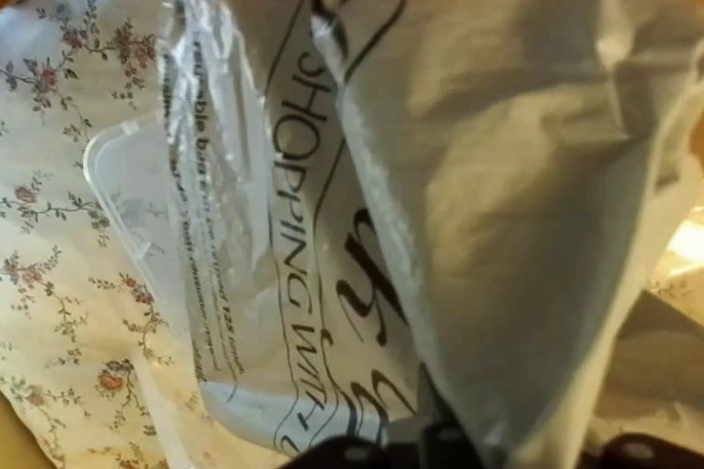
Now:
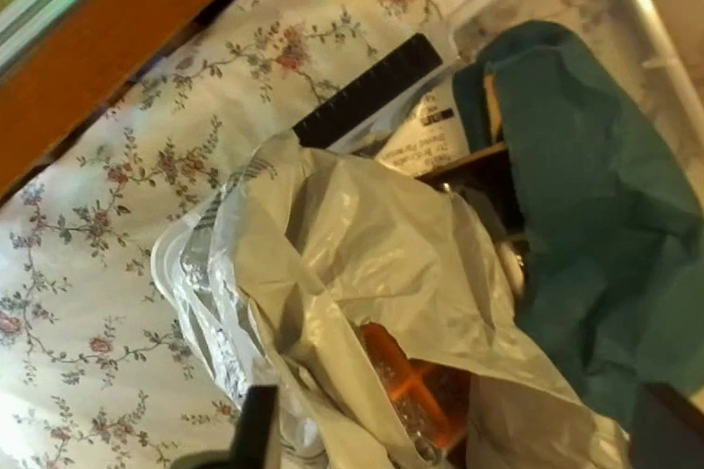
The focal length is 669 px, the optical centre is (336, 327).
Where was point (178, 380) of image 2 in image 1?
[92, 245]
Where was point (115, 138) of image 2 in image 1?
[77, 2]
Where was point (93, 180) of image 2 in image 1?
[48, 36]
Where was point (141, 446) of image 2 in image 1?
[46, 295]
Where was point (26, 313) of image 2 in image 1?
out of view
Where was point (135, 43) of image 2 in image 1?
out of view
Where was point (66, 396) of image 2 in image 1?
out of view
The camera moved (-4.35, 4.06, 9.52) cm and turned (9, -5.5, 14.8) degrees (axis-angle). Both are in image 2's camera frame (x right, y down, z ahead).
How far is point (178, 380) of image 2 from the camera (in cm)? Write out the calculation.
Same point in image 1: (92, 245)
Lens distortion: small
Corrected for the turn = (92, 245) rotated by (-9, 5.5, -14.8) degrees = (163, 405)
Disparity in y = 405 − 380 = 25 px
Pixels from centre = 405 − 327 = 78 px
Depth = (focal length × move down − pixels from centre × move ahead) ÷ disparity = (669 × 4.06 − 78 × 9.52) ÷ 25 = (2716.14 − 742.56) ÷ 25 = 1973.58 ÷ 25 = 78.9 cm
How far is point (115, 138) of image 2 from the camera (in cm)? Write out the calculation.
Same point in image 1: (77, 2)
Lens distortion: small
Corrected for the turn = (77, 2) rotated by (-9, 5.5, -14.8) degrees = (105, 192)
Disparity in y = 192 − 138 = 54 px
Pixels from centre = 192 − 327 = -135 px
Depth = (focal length × move down − pixels from centre × move ahead) ÷ disparity = (669 × 4.06 − (-135) × 9.52) ÷ 54 = (2716.14 − (-1285.2)) ÷ 54 = 4001.34 ÷ 54 = 74.1 cm
